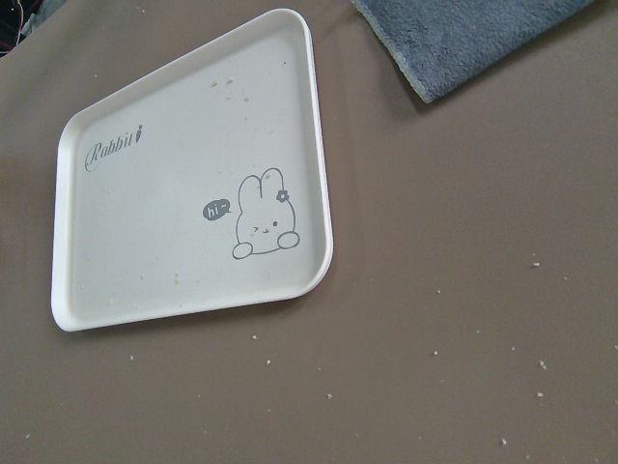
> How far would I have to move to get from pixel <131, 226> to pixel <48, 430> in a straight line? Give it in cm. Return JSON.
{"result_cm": 21.3}
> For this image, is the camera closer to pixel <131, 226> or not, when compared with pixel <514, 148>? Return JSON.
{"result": false}
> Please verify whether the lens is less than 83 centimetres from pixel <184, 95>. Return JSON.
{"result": true}
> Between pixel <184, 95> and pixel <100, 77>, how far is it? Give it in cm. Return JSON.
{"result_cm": 14.1}
